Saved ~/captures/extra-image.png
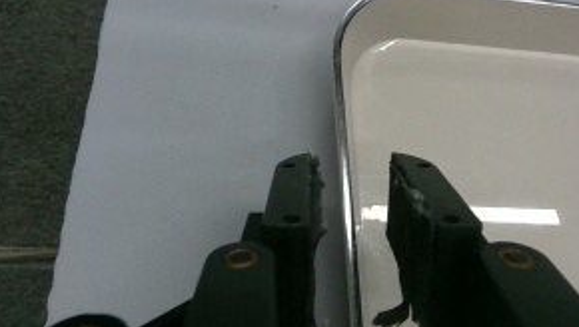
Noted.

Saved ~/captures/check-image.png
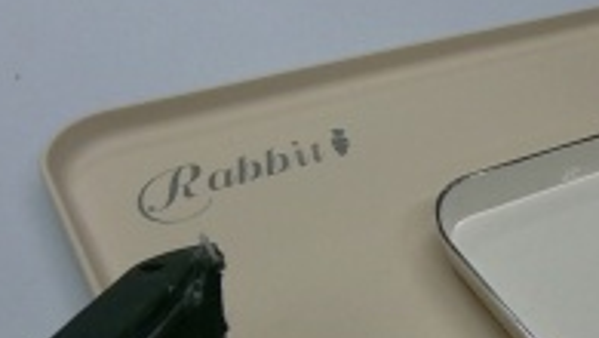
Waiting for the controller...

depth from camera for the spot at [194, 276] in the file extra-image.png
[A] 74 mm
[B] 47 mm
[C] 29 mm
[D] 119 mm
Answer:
D
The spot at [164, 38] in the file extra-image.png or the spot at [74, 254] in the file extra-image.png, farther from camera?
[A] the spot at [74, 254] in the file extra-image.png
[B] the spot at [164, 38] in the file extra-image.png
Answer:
B
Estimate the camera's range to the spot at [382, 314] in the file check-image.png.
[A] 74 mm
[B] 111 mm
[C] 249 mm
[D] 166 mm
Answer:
C
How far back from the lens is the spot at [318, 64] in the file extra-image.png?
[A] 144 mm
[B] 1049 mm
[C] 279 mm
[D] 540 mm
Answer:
A
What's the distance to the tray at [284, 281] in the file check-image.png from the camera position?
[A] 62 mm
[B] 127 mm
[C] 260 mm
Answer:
C
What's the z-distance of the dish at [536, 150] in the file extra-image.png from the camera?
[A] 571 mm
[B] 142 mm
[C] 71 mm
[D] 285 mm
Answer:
B
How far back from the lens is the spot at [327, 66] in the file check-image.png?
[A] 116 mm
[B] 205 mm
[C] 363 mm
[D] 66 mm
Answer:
C
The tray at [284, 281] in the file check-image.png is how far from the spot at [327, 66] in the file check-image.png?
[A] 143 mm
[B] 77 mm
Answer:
A
